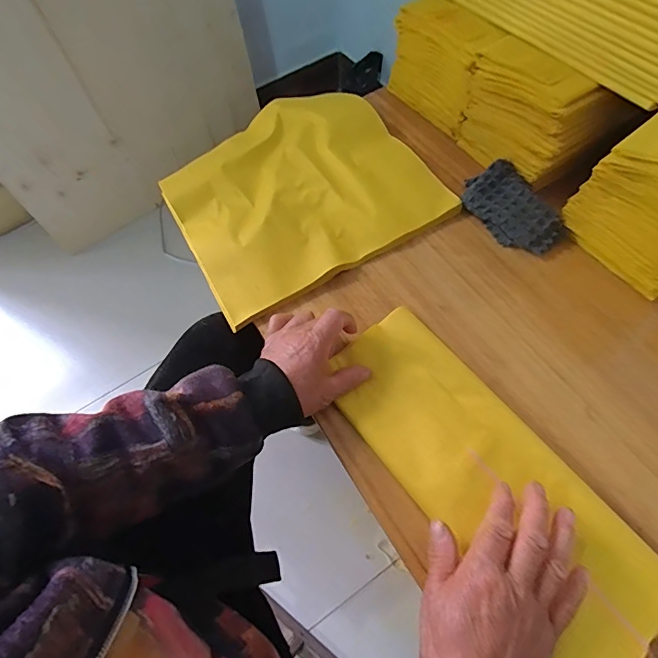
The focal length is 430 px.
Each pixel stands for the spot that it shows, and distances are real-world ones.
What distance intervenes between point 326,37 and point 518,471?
123.3 cm

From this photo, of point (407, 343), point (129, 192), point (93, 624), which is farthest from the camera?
point (129, 192)

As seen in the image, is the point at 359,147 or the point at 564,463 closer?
the point at 564,463

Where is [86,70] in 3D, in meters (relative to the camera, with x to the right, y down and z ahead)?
(-0.479, -0.511, 0.845)

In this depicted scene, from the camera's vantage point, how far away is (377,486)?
1.264 ft

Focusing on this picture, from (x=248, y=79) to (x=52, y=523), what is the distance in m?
1.032

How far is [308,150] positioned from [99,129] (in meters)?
0.649

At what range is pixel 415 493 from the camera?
1.204ft

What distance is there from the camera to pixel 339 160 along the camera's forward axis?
20.98 inches

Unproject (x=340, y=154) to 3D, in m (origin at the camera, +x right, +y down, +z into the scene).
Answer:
(0.015, -0.218, 0.538)

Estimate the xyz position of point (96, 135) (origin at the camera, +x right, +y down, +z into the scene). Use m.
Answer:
(-0.507, -0.421, 0.933)

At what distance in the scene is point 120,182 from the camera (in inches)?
40.58

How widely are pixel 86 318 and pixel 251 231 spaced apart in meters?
1.025

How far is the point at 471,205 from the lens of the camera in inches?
19.64

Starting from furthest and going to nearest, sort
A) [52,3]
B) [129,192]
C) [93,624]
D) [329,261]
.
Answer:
[129,192], [52,3], [329,261], [93,624]

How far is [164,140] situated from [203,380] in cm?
88.3

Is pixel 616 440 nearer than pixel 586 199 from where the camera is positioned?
Yes

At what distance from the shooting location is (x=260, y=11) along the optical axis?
1068 mm

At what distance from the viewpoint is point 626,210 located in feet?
1.356

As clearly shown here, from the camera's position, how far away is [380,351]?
16.88 inches

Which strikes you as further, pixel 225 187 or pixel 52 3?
pixel 52 3

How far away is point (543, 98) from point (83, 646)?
53.8 centimetres

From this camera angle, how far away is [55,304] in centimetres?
121.0
